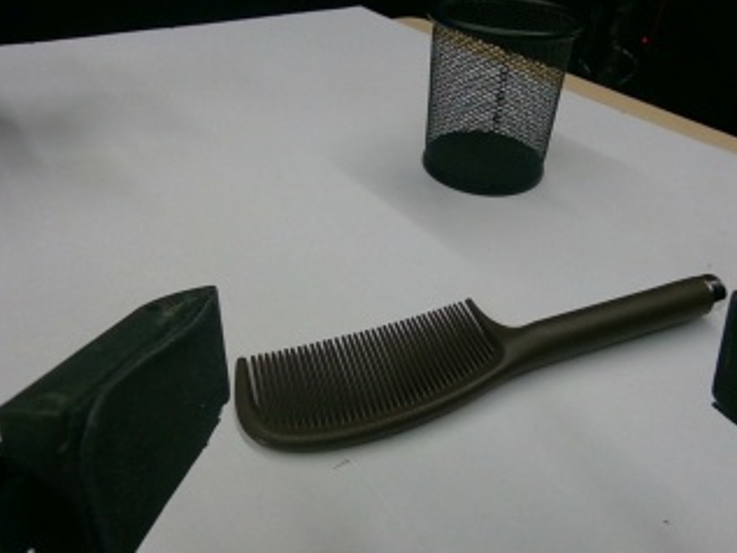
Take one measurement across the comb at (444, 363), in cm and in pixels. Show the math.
True span ≈ 21.6 cm
Opposite edges: (238, 417), (726, 290)
Span in the image = sqrt((726 - 238)^2 + (417 - 290)^2) = 504 px
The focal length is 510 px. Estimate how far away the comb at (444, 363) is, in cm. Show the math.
Distance from the camera = focal length * true span / span in the image = 510 * 21.6 / 504 = 21.9 cm
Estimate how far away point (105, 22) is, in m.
0.60
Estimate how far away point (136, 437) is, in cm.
6.0
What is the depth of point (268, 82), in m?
0.45
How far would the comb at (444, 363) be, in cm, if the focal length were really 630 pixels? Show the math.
Distance from the camera = focal length * true span / span in the image = 630 * 21.6 / 504 = 27.0 cm
